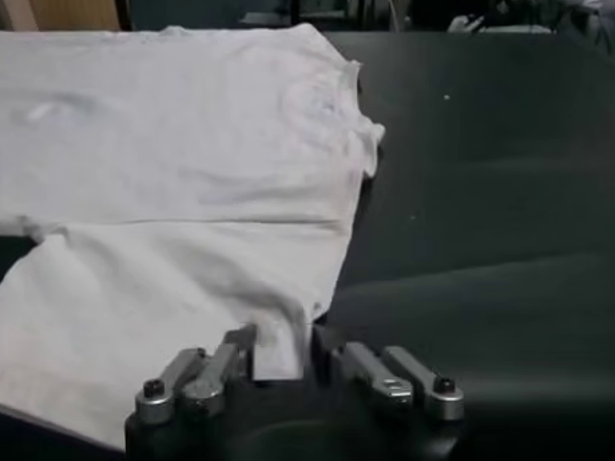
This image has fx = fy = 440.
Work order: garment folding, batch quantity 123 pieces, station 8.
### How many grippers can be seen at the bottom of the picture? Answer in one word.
One

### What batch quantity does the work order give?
The batch quantity is 123 pieces.

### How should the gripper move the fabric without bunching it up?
Grip it gently by an edge, lift it slightly and move it slowly so it stays flat.

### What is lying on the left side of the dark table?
It is a white piece of clothing that looks like a T-shirt.

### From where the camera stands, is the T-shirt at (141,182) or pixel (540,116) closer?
The T-shirt at (141,182).

